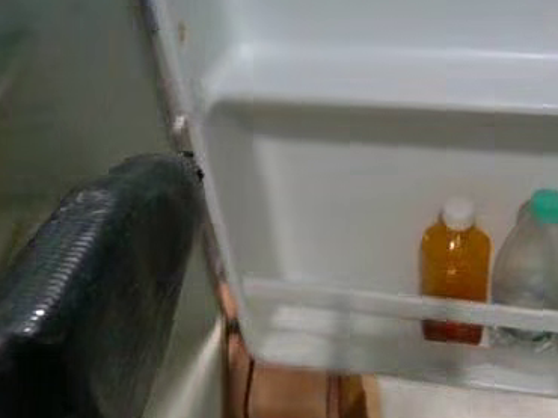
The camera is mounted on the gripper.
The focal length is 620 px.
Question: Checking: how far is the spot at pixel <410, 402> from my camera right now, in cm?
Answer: Close to 89.9 cm.

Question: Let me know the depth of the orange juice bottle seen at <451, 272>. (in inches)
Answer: Roughly 22.1 in from the viewpoint.

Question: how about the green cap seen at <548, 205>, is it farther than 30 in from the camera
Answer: Nope

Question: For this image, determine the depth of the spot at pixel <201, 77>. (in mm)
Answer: Maybe 505 mm.

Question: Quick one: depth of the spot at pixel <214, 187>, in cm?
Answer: Around 54.7 cm.

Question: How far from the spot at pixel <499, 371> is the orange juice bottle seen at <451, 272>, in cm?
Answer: Around 13.8 cm.

